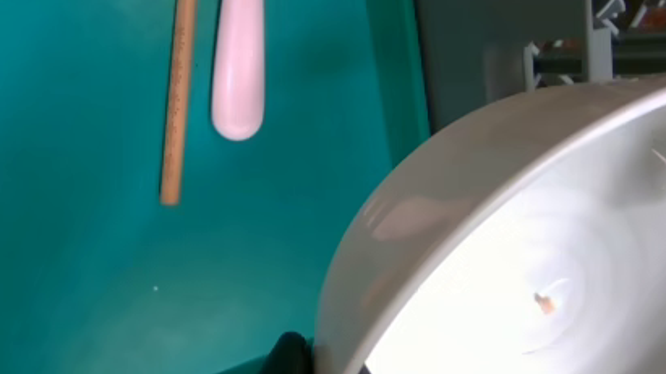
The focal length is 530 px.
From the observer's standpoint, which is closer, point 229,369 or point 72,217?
point 72,217

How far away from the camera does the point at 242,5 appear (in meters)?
0.21

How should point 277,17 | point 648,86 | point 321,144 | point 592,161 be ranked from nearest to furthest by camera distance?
point 648,86 < point 592,161 < point 277,17 < point 321,144

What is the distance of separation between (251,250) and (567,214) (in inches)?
6.15

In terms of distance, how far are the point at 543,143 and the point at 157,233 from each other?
0.19 m

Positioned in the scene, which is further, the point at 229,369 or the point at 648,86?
the point at 229,369

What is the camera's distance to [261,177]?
23.4cm

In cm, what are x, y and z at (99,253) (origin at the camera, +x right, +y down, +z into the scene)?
(-9.7, 2.7, 21.5)

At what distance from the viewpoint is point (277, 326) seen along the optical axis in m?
0.25

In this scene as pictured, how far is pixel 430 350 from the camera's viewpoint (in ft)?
0.39

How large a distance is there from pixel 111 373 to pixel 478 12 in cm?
21.5

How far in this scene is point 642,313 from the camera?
127 millimetres

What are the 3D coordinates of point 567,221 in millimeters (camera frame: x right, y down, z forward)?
(50, 7, 113)

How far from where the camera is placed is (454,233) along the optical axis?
0.206 ft

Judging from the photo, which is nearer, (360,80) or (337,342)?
(337,342)

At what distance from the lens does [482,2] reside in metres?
0.20

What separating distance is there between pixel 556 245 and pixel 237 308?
0.538 feet

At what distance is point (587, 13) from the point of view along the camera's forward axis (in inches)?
6.32

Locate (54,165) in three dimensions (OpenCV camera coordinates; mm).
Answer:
(-109, -8, 202)

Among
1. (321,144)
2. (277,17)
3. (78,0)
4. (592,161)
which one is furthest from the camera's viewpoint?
(321,144)

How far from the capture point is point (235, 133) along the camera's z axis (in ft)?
0.72

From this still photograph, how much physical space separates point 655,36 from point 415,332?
227 millimetres

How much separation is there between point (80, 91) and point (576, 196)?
17.7 cm
